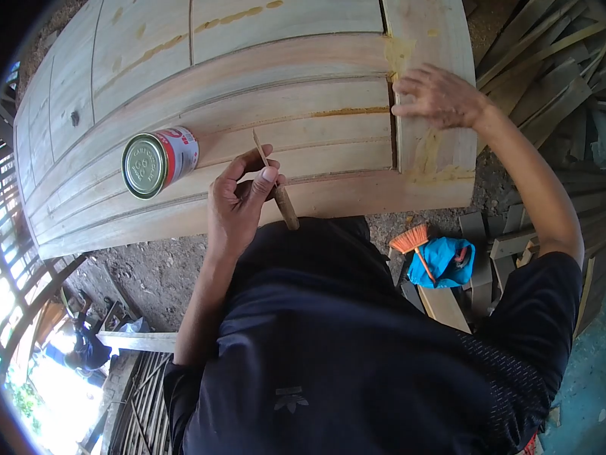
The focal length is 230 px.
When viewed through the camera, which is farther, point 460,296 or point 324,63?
point 460,296

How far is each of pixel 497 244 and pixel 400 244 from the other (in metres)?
0.68

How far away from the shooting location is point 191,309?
29.0cm

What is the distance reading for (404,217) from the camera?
4.525 feet

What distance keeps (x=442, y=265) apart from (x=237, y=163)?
1.42m

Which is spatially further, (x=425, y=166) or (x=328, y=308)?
(x=425, y=166)

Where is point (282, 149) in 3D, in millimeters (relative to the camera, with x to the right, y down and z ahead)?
(-38, -137, 392)

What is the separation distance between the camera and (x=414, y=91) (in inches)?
10.39

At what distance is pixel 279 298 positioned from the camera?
267 millimetres

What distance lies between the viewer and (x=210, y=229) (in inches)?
10.74

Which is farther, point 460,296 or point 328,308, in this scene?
point 460,296

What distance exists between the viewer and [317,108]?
1.155 feet

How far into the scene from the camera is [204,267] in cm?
28.0

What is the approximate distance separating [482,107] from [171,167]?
475 millimetres

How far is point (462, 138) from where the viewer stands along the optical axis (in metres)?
0.34

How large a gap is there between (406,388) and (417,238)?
4.577ft

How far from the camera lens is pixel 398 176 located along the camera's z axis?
1.289ft

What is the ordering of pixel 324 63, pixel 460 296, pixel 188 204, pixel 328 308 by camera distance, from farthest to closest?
pixel 460 296 → pixel 188 204 → pixel 324 63 → pixel 328 308

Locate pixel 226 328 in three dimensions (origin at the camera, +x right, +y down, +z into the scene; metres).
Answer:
(-0.107, 0.135, 0.285)

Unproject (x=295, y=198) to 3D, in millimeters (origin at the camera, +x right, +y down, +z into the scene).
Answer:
(-14, -53, 425)

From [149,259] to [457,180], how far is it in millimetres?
2061

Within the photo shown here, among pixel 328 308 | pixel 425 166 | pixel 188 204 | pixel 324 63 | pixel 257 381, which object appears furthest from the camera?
pixel 188 204

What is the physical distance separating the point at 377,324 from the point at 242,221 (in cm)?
18.6
